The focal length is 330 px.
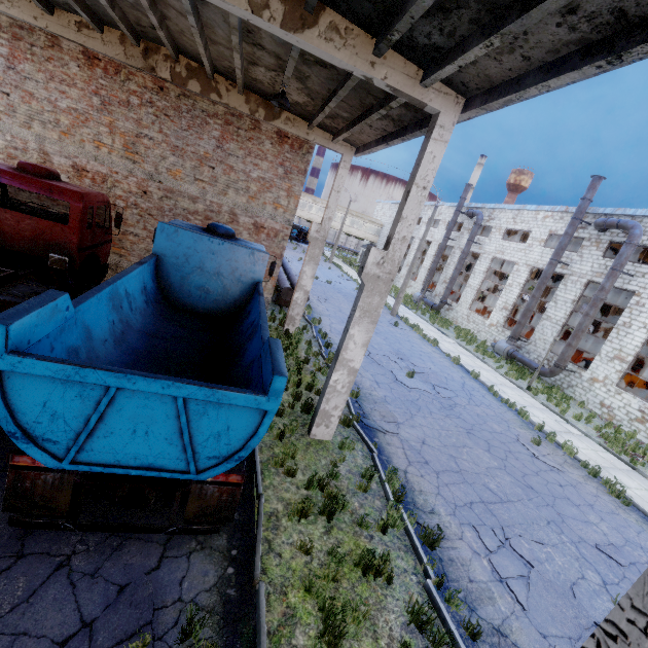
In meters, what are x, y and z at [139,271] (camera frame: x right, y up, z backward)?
(-3.88, 1.11, -6.94)

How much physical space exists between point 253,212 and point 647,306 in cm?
2101

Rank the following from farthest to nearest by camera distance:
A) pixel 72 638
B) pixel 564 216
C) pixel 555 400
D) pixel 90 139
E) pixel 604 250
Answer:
pixel 564 216
pixel 604 250
pixel 555 400
pixel 90 139
pixel 72 638

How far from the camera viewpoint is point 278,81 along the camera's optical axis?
9.50 metres

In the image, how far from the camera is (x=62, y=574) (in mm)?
4137

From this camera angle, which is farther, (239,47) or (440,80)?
(239,47)

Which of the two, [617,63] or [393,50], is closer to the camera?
[617,63]

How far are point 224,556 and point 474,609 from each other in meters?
4.19

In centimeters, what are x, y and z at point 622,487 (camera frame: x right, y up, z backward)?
(932, -508, -1022)

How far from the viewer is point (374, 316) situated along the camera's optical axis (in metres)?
7.42

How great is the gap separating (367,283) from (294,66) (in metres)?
5.76

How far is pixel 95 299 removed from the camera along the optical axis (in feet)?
16.2

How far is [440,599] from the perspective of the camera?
213 inches

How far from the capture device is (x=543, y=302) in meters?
43.7

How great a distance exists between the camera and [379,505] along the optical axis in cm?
689

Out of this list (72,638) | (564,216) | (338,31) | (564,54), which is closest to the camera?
(72,638)

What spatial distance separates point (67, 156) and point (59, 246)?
4.73 meters

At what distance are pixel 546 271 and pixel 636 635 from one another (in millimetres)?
24956

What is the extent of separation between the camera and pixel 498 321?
2685 cm

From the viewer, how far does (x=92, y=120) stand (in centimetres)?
1127

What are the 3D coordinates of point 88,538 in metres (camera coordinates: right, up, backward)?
(-3.28, -2.99, -4.61)

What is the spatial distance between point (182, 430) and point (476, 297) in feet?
105

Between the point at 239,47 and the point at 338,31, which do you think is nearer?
the point at 338,31
